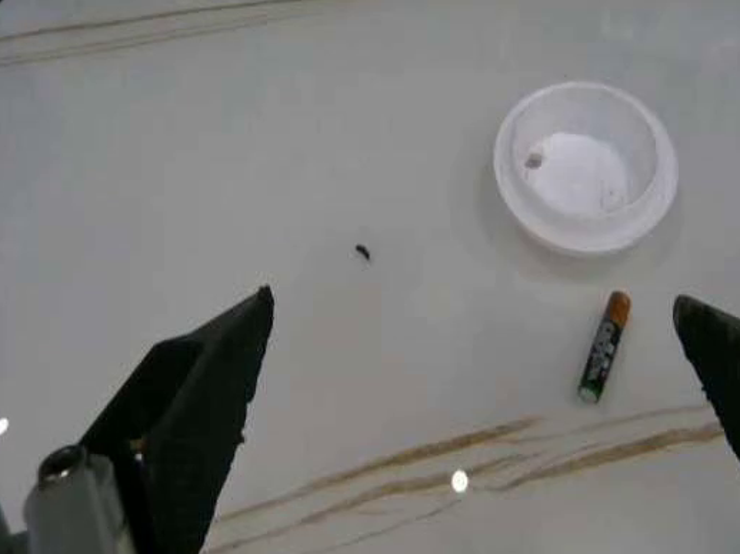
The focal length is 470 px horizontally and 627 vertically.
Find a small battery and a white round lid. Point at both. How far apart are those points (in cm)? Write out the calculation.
Small battery: pixel (602, 347), depth ≈ 19.5 cm
White round lid: pixel (586, 166), depth ≈ 24.4 cm
Offset across the image ≈ 6.8 cm
Depth offset = 24.4 - 19.5 = 4.9 cm
Total distance = √(offset across the image² + depth offset²) = √(6.8² + 4.9²) = 8.4 cm
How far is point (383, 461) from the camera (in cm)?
19.3
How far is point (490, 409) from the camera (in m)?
0.196
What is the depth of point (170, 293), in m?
0.249
